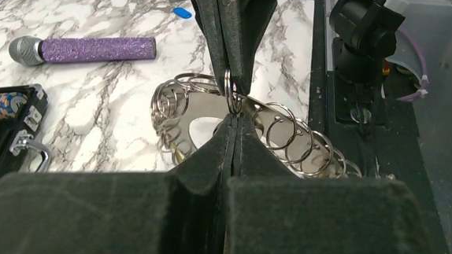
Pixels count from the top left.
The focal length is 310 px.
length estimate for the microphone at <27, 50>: 9 inches
